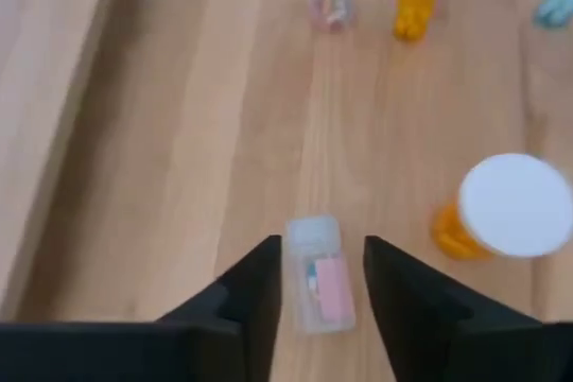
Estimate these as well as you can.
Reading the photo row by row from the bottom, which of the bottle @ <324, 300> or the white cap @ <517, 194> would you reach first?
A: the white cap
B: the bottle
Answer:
B: the bottle
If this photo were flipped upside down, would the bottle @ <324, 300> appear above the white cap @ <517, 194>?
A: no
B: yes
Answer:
B: yes
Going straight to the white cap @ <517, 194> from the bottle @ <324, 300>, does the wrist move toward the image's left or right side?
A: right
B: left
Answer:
A: right
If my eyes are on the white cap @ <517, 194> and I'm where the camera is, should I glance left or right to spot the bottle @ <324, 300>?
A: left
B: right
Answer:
A: left
